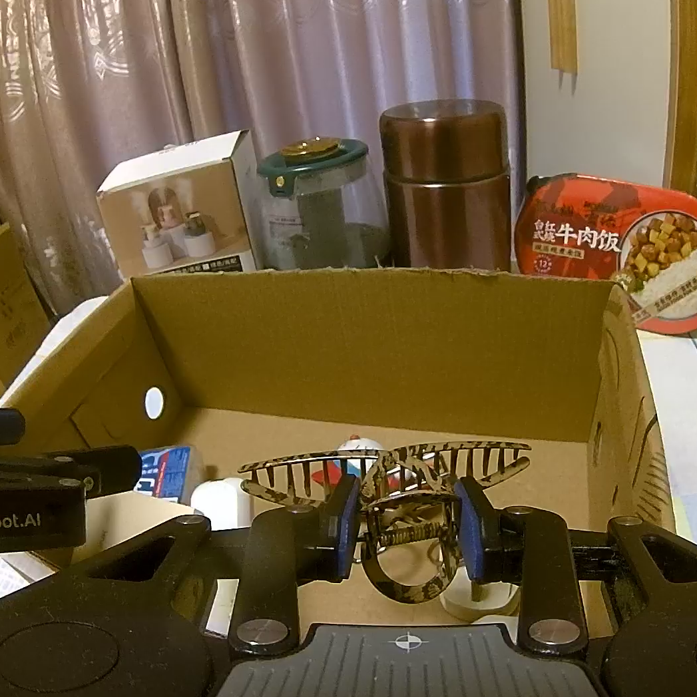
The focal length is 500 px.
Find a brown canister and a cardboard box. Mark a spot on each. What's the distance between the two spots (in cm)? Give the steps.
Brown canister: at (443, 150), depth ≈ 37.1 cm
Cardboard box: at (207, 176), depth ≈ 36.9 cm
Difference across the image ≈ 19.5 cm
Depth difference = 37.1 - 36.9 = 0.2 cm
Distance = sqrt(difference across the image^2 + depth difference^2) = sqrt(19.5^2 + 0.2^2) = 19.5 cm
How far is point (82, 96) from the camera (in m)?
1.074
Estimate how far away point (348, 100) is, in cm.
112.9
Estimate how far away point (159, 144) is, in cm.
120.3
